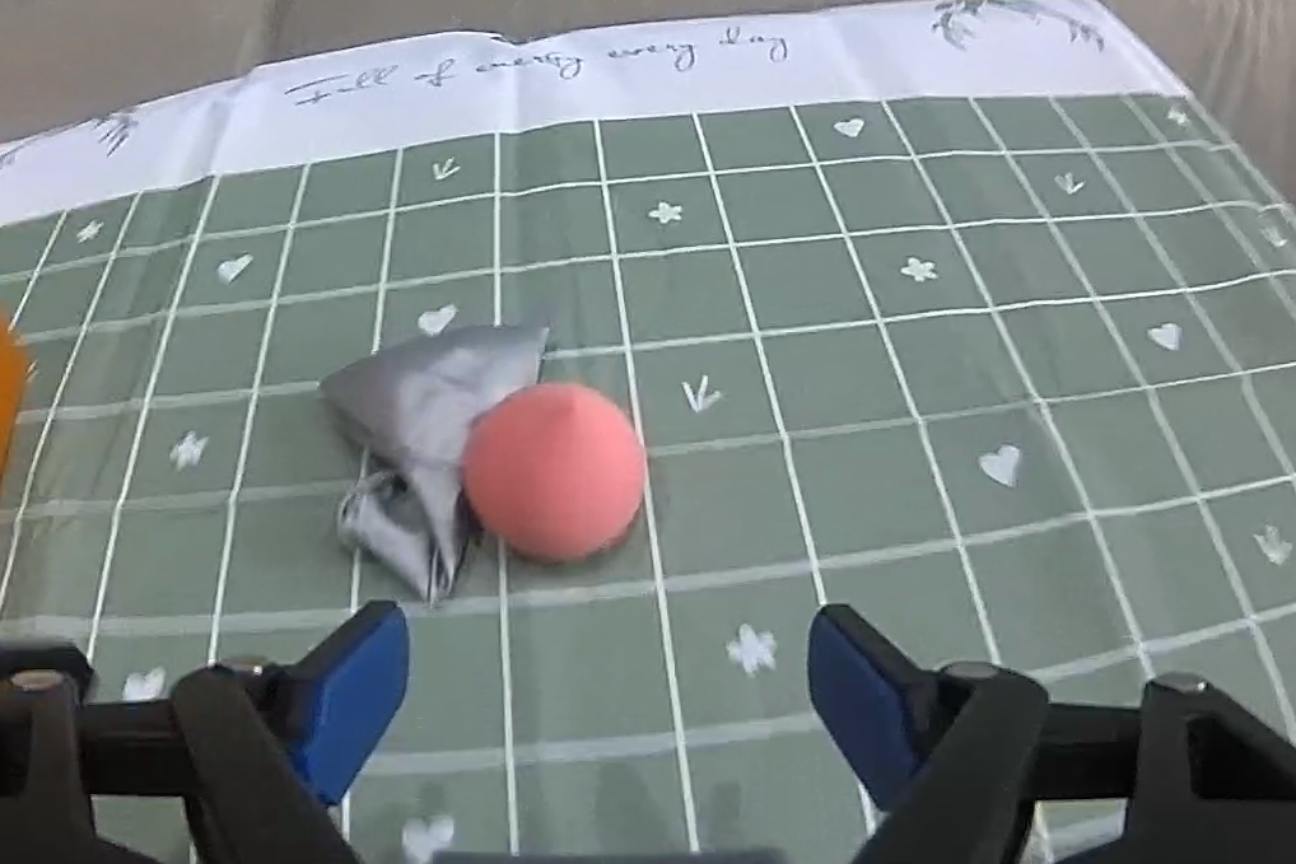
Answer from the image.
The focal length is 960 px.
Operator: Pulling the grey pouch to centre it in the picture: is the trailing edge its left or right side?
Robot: Left.
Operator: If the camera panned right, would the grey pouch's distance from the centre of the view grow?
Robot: Yes.
